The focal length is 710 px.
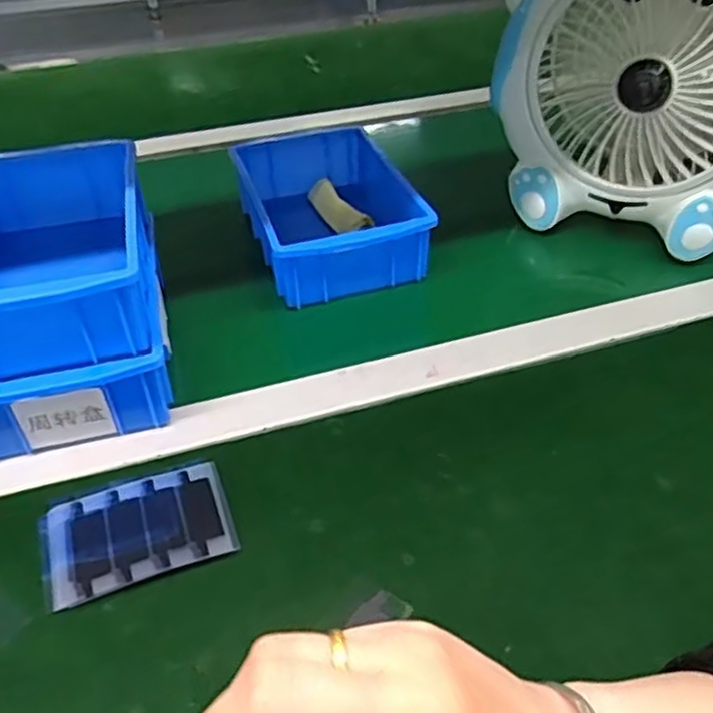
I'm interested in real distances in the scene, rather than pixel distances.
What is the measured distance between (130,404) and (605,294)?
459mm

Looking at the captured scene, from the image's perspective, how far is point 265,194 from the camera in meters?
0.711

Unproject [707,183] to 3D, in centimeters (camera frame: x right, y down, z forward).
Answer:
(30.6, -15.1, 61.0)

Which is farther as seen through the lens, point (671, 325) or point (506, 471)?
point (671, 325)

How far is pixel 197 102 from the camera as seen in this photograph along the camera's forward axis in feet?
3.028

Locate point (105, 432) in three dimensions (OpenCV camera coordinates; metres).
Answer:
(-0.165, 0.049, 0.477)

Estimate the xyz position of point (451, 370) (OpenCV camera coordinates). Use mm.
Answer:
(71, 10, 531)

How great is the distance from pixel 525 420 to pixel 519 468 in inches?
1.75

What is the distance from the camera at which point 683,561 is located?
409mm

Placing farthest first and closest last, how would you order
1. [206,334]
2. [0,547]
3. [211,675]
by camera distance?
1. [206,334]
2. [0,547]
3. [211,675]

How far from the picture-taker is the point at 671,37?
0.550m

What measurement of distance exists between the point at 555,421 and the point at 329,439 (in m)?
0.155

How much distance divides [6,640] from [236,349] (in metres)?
0.396

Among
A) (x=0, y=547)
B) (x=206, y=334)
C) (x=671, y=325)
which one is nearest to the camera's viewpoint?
(x=0, y=547)

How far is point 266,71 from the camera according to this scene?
3.345 feet

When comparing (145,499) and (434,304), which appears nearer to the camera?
(145,499)

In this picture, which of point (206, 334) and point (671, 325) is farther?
point (206, 334)

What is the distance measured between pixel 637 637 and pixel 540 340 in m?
0.245

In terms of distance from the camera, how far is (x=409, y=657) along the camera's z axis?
0.632 ft

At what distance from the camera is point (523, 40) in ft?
1.983

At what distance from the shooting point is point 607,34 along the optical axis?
57.9 centimetres

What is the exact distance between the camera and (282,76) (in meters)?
1.028

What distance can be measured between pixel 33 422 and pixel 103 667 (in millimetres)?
164
